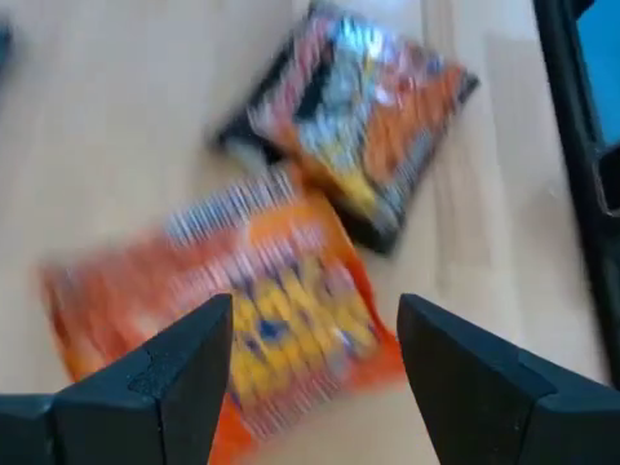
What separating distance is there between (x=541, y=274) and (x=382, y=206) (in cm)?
11.3

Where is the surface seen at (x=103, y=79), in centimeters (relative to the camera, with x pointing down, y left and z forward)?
(-9.3, 12.5, 24.3)

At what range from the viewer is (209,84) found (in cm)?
25.5

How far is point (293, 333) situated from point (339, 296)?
2.5 cm

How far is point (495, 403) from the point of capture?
68 mm

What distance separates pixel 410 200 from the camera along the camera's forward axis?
0.213 m

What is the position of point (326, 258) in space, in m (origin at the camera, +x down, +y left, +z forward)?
(0.012, -0.007, 0.183)

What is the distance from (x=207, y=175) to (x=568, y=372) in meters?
0.198

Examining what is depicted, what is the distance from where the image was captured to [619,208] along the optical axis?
24.6cm

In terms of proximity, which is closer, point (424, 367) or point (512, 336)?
point (424, 367)

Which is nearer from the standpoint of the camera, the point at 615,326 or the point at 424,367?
the point at 424,367

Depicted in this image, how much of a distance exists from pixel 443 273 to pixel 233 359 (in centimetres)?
13.0

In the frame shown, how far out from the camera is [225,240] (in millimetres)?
176

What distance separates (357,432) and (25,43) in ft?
0.956

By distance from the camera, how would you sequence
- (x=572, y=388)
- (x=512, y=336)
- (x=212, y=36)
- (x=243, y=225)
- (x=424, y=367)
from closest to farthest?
(x=572, y=388)
(x=424, y=367)
(x=243, y=225)
(x=512, y=336)
(x=212, y=36)

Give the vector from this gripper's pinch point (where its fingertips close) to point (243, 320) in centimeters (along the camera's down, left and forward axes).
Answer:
(1.5, 2.8, 5.6)

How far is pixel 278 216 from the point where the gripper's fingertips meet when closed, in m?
0.082

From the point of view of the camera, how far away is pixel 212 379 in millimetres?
83

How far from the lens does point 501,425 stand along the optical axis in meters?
0.067

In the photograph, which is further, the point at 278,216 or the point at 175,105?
the point at 175,105

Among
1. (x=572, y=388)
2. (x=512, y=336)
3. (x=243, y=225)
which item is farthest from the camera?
(x=512, y=336)

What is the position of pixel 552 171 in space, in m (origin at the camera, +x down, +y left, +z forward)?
(-0.039, -0.153, 0.278)

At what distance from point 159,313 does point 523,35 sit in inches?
12.73

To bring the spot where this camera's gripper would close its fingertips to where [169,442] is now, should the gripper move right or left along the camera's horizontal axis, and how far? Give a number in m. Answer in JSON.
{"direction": "left", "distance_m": 0.022}

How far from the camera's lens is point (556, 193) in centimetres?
27.2

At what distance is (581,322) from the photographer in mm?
241

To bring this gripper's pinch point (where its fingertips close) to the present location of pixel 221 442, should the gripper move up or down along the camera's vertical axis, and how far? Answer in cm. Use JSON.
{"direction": "down", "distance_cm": 6.1}
